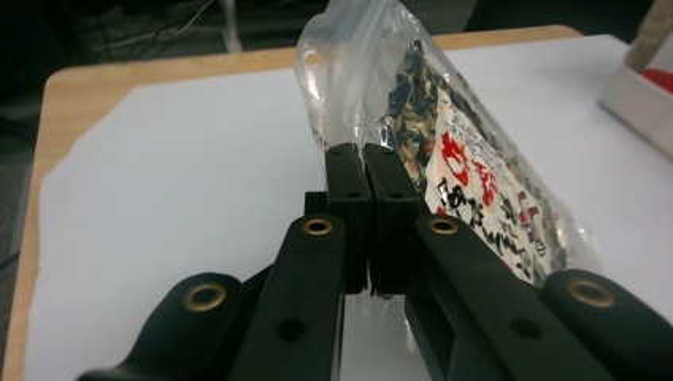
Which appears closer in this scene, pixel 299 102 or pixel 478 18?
pixel 299 102

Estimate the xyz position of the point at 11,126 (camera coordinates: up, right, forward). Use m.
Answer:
(0.212, -1.065, 1.123)

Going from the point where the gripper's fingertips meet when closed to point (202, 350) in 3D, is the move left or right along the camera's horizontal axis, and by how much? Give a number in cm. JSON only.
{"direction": "left", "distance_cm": 2.5}

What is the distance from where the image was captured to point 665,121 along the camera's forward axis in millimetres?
350

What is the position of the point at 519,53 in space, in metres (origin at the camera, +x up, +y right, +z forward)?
(0.195, 0.260, 0.486)

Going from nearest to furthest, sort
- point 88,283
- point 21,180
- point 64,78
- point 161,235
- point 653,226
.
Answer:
1. point 88,283
2. point 161,235
3. point 653,226
4. point 64,78
5. point 21,180

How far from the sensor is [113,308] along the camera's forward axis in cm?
19.5

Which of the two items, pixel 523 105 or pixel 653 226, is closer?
pixel 653 226

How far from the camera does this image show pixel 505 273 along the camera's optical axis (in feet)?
0.20

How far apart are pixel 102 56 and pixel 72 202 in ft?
5.24

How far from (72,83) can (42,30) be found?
1099 millimetres

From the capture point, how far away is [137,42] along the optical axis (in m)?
1.58

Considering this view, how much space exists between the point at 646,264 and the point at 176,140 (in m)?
0.39

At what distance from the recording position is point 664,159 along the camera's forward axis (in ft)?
1.19

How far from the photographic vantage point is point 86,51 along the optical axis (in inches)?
54.85

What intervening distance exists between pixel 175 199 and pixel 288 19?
1.94 metres

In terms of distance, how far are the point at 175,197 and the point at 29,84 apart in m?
1.37

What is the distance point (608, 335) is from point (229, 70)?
409 millimetres

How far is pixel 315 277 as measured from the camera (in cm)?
6.3

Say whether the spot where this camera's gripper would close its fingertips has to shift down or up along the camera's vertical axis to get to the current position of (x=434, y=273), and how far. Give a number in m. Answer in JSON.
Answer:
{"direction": "down", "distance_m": 0.021}

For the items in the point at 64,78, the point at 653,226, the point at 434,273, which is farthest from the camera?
the point at 64,78

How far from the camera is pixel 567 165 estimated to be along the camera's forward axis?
0.34 m

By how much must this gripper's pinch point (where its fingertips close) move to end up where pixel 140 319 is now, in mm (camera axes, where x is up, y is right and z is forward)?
(-77, -115, 85)

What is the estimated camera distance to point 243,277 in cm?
21.7

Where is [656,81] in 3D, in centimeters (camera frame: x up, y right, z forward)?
(11.4, 33.4, 35.8)

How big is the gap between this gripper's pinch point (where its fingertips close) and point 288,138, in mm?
209

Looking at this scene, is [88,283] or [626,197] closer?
[88,283]
